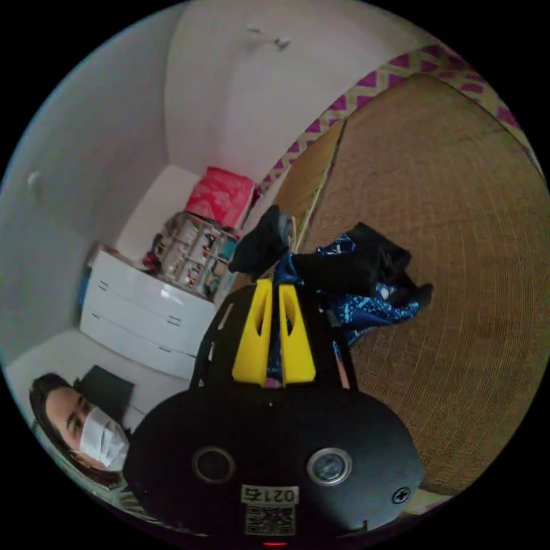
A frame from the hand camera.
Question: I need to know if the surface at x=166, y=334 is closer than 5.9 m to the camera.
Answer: yes

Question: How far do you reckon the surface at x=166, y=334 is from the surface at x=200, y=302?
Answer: around 0.94 m

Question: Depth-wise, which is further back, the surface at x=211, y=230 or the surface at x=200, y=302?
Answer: the surface at x=211, y=230

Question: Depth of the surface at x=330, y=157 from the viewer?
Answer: around 1.00 m

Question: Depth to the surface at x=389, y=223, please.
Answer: around 0.42 m

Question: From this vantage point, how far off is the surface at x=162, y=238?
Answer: around 2.96 m

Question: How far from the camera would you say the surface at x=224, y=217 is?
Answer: around 3.04 m

